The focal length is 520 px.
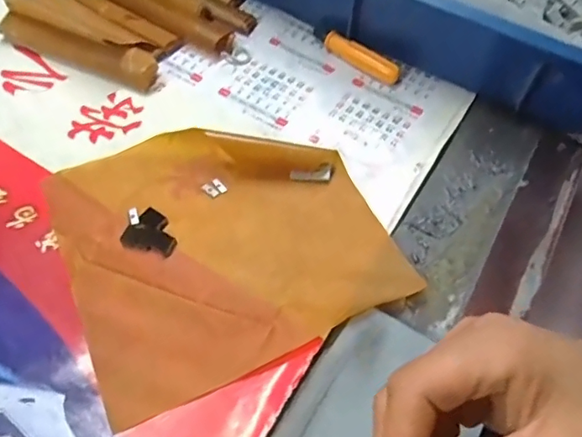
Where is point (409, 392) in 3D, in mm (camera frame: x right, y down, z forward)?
(42, 62, 184)

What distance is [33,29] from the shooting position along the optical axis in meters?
0.418

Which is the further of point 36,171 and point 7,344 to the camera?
point 36,171

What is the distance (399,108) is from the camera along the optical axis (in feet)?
1.342

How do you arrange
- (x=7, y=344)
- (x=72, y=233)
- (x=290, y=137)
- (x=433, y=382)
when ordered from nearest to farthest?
(x=433, y=382)
(x=7, y=344)
(x=72, y=233)
(x=290, y=137)

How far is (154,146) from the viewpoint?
37.2cm

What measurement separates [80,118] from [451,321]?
301mm

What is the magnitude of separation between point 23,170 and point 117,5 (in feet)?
0.551

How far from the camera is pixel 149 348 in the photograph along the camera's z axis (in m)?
0.296

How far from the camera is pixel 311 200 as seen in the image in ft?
1.175

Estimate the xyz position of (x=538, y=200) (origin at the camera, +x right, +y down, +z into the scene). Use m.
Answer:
(0.181, -0.013, 0.372)

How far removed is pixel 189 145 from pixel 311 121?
9.5 cm

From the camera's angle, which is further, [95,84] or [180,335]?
[95,84]

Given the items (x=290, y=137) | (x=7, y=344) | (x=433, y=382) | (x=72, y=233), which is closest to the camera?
(x=433, y=382)

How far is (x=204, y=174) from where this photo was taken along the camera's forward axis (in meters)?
0.368

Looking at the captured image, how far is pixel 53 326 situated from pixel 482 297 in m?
0.261

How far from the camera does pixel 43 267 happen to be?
32.7 centimetres

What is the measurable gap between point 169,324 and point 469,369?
0.181 meters

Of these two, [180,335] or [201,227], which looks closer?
[180,335]

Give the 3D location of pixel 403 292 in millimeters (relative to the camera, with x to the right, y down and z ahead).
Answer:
(69, 46, 316)

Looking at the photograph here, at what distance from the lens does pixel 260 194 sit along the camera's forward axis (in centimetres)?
35.9

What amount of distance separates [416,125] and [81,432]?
1.002ft

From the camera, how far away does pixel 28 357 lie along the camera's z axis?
0.298 m
